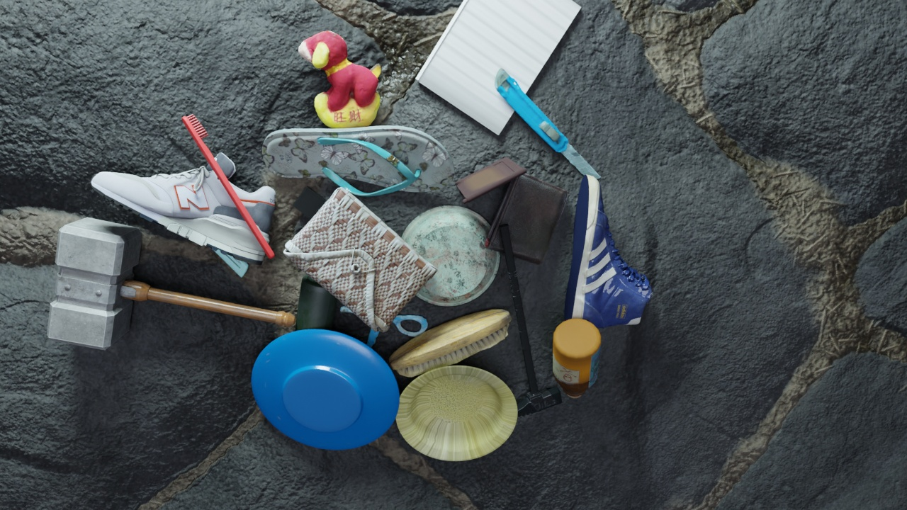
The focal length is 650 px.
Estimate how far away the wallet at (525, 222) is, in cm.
94.9
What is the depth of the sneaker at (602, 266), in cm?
95.4
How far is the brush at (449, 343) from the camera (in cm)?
97.9
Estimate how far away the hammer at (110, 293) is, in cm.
91.6
